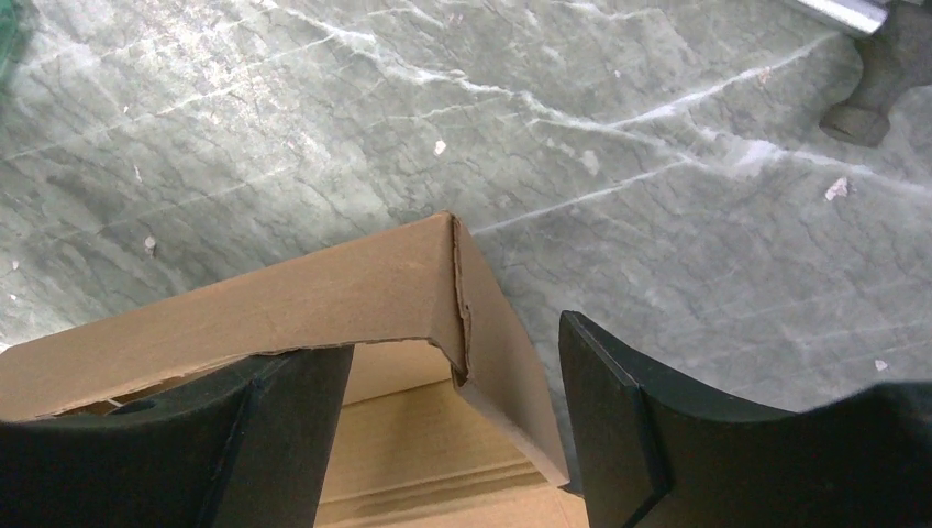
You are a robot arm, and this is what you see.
Which half, top or bottom, does the hammer at (888, 28) occupy after the frame is given a three-quarter turn anticlockwise?

bottom

Camera's-eye view: which sideways move, right or left, would risk hitting the hammer at (888, 28)?

right

